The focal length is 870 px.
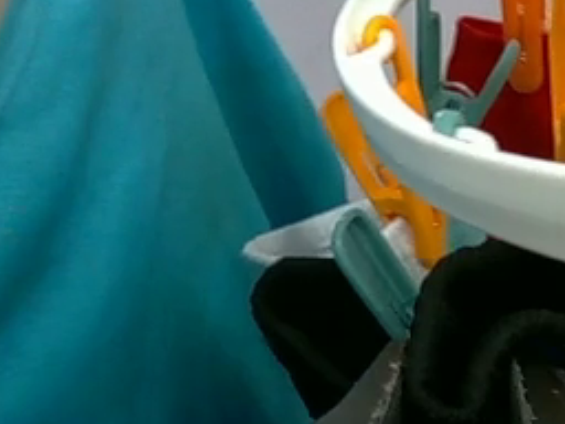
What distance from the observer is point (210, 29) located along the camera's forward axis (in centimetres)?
34.3

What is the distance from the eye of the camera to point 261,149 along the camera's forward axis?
1.199 ft

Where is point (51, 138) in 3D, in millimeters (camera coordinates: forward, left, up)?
(179, 43, 14)

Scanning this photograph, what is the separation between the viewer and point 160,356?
212 millimetres

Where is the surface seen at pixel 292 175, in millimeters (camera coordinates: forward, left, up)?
(376, -5, 15)

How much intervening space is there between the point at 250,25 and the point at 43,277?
8.06 inches

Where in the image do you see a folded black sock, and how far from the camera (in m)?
(495, 319), 0.135 m

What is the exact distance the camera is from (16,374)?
0.153m

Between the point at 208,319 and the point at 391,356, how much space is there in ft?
0.401

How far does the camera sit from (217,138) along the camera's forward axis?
0.307 meters

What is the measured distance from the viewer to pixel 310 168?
380 mm

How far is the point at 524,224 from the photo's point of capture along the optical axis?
0.396ft

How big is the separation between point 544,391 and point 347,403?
2.7cm

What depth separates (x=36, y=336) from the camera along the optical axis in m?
0.162

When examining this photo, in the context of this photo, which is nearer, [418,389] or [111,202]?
[418,389]

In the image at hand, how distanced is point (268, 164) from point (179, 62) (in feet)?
0.288
